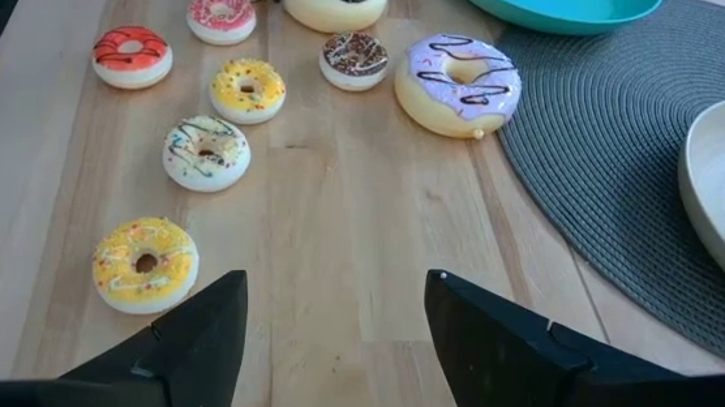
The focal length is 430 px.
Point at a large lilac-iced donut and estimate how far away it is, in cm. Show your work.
Position in the image: (457, 84)
Opposite edges: (398, 69), (517, 104)
Apparent size = sqrt((517 - 398)^2 + (104 - 69)^2) = 124 px
Actual size ≈ 7.9 cm
Depth = focal length * actual size / apparent size = 430 * 7.9 / 124 = 27.4 cm
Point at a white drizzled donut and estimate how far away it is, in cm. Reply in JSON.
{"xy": [206, 153], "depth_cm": 23.9}
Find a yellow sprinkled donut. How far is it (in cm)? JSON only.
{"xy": [145, 261], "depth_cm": 21.0}
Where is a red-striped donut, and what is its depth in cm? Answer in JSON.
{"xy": [132, 54], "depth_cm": 27.0}
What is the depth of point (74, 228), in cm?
22.5
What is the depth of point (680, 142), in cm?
30.4
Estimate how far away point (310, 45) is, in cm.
32.1
